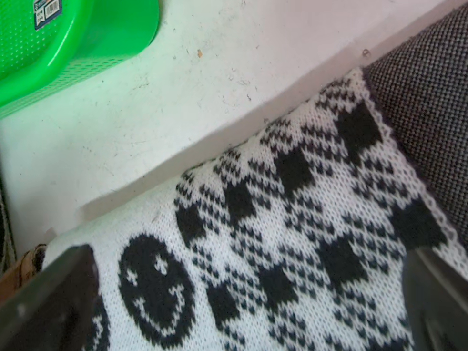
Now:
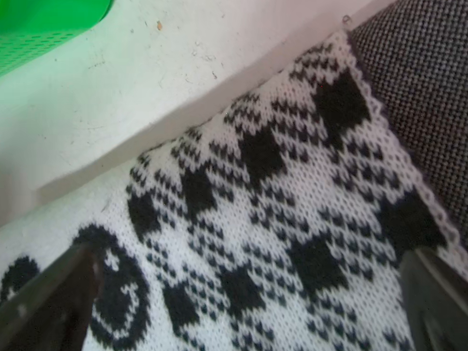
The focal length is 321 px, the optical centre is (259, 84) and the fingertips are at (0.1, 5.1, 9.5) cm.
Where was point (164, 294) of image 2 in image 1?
[207, 293]
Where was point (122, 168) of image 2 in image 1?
[168, 184]
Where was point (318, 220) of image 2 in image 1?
[342, 224]
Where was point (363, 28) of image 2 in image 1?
[380, 63]
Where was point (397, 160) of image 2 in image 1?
[405, 174]
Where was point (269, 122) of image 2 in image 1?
[299, 143]
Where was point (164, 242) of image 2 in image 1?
[209, 246]
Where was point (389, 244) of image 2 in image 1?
[400, 243]
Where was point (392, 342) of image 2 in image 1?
[407, 325]
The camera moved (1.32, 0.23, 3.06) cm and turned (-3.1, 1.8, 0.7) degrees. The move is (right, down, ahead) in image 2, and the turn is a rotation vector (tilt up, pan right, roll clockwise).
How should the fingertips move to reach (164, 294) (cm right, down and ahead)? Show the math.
Match in image 1: (207, 293)
Lens distortion: small
Without the rotation = (207, 293) rotated by (3.1, -1.8, -0.7) degrees = (201, 271)
Parallax in x = 201 − 164 = 37 px
Pixels from centre = 201 − 259 = -58 px
Depth = (focal length × move right − pixels from centre × move ahead) / parallax = (321 × 1.32 − (-58) × 3.06) / 37 = (423.72 − (-177.48)) / 37 = 601.2 / 37 = 16.2 cm
Right of the camera ≈ -4.8 cm
Down from the camera ≈ 9.9 cm
Offset = (right, down, depth) − fingertips = (-4.8, 9.9, 16.2) − (0.1, 5.1, 9.5) = (-4.9, 4.8, 6.7) cm
Would closing now pinch that exact spot? no
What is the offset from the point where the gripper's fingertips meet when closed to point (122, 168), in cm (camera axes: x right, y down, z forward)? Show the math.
Match in image 1: (168, 184)
Lens distortion: small
Without the rotation = (168, 184) rotated by (3.1, -1.8, -0.7) degrees = (160, 167)
Parallax in x = 160 − 122 = 38 px
Pixels from centre = 160 − 259 = -99 px
Depth = (focal length × move right − pixels from centre × move ahead) / parallax = (321 × 1.32 − (-99) × 3.06) / 38 = (423.72 − (-302.94)) / 38 = 726.66 / 38 = 19.1 cm
Right of the camera ≈ -8.1 cm
Down from the camera ≈ 4.7 cm
Offset = (right, down, depth) − fingertips = (-8.1, 4.7, 19.1) − (0.1, 5.1, 9.5) = (-8.2, -0.4, 9.6) cm
Would closing now pinch that exact spot? no
